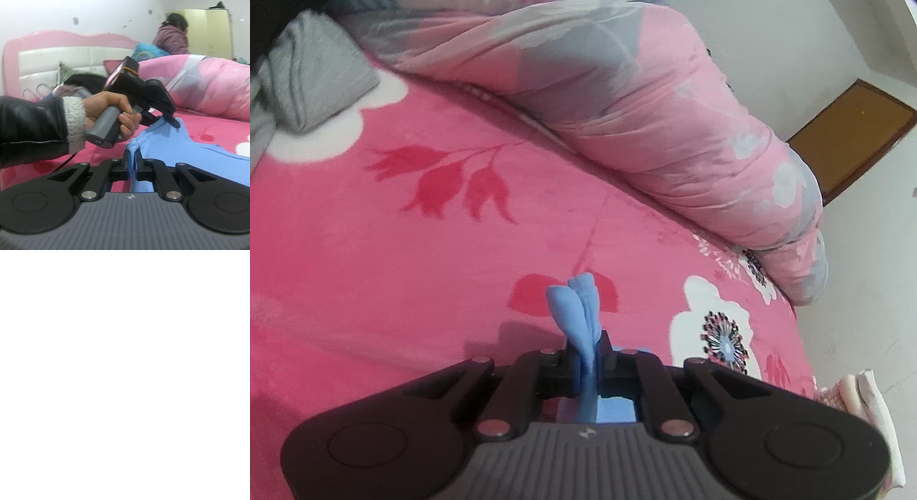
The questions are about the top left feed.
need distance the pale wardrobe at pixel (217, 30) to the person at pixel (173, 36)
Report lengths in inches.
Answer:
54 in
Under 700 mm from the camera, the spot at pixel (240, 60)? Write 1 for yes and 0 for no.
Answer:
0
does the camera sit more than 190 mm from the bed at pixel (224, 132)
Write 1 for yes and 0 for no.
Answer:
1
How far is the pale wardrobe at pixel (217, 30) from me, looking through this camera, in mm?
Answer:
1410 mm
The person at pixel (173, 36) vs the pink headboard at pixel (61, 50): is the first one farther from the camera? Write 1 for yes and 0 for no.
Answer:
0
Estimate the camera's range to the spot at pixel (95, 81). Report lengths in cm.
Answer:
59 cm
